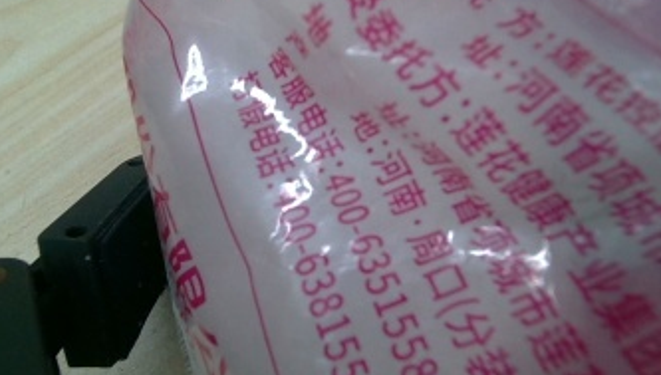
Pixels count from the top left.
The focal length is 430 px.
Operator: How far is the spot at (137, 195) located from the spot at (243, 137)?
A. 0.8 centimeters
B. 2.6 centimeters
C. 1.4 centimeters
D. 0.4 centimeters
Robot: B
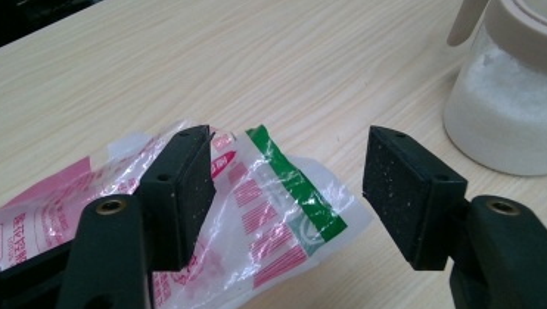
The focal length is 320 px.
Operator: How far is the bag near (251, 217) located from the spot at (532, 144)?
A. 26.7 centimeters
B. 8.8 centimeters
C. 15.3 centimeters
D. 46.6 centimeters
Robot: C
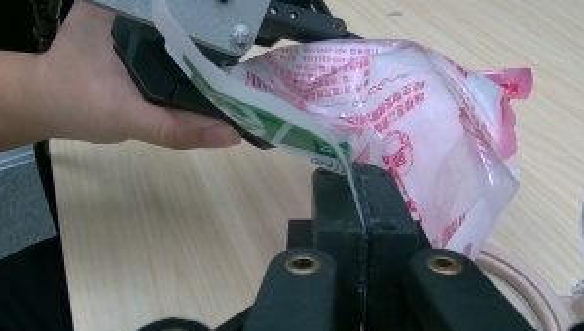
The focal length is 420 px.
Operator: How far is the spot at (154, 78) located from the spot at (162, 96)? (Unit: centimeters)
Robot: 0.8 centimeters
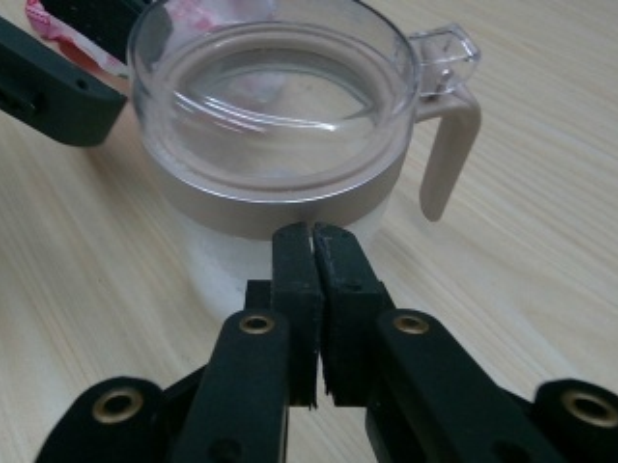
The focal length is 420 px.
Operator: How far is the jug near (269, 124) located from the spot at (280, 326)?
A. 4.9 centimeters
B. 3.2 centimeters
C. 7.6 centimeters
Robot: A
